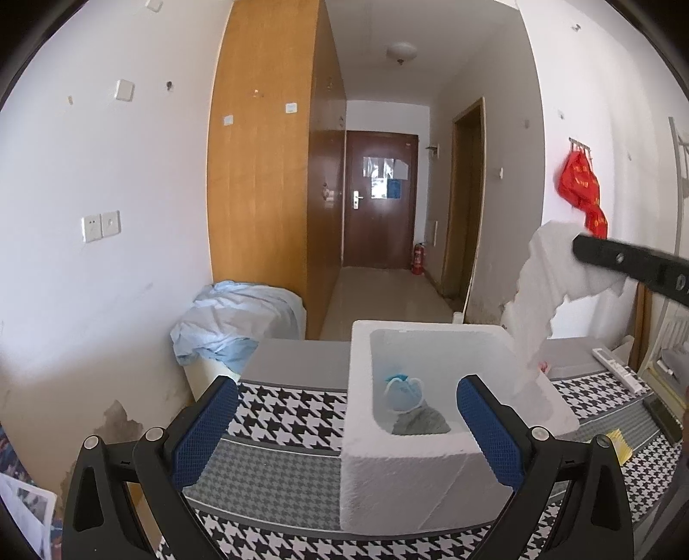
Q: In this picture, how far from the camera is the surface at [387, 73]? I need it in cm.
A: About 210.4 centimeters.
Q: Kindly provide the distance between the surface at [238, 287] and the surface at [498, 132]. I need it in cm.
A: About 203.8 centimeters.
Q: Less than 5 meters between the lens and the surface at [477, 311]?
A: Yep.
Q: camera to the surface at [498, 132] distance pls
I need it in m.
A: About 1.393 meters.
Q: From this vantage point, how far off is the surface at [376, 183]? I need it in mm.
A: About 3471 millimeters.
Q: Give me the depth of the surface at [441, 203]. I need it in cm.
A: About 287.2 centimeters.
